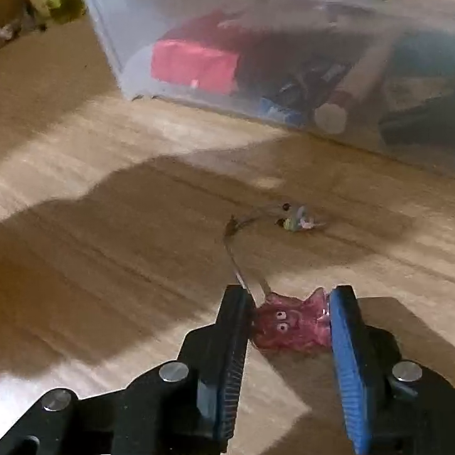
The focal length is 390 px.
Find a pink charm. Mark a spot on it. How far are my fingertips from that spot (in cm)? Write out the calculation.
Where the fingertips would meet: at (287, 311), depth: about 12.9 cm
Pink charm: at (286, 323), depth: about 12.5 cm
Forward = object depth - fingertip depth = 12.5 - 12.9 = -0.4 cm
Right of the fingertips: about -0.1 cm
Down from the fingertips: about 0.3 cm
Distance = sqrt(forward^2 + right^2 + down^2) = sqrt((-0.4)^2 + (-0.1)^2 + 0.3^2) = 0.5 cm
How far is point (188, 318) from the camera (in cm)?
13.3
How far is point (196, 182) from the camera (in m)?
0.173
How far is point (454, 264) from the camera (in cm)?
13.7
